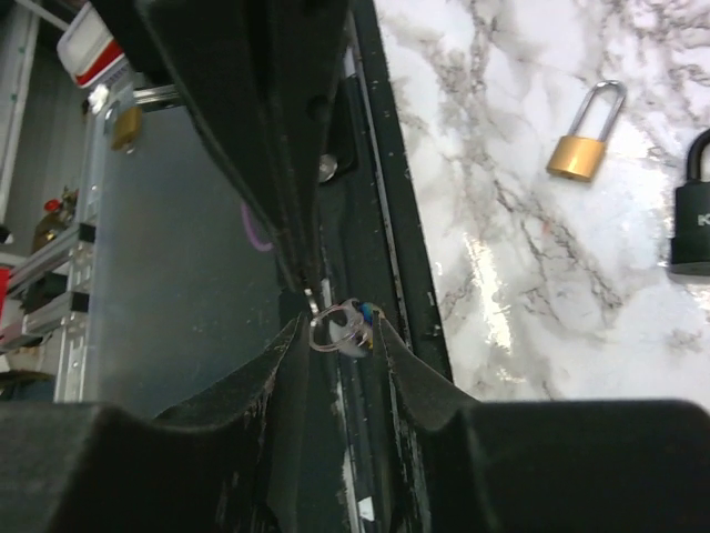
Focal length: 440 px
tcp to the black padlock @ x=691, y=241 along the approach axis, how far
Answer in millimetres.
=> about 78 mm
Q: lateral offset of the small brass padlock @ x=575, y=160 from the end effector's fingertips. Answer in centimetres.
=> 15.2 cm to the right
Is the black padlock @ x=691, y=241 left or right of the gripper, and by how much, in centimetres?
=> 18.6 cm to the right
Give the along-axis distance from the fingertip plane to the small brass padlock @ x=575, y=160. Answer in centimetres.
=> about 15.9 cm
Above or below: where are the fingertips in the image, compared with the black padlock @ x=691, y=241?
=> below
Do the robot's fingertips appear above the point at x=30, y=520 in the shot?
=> yes
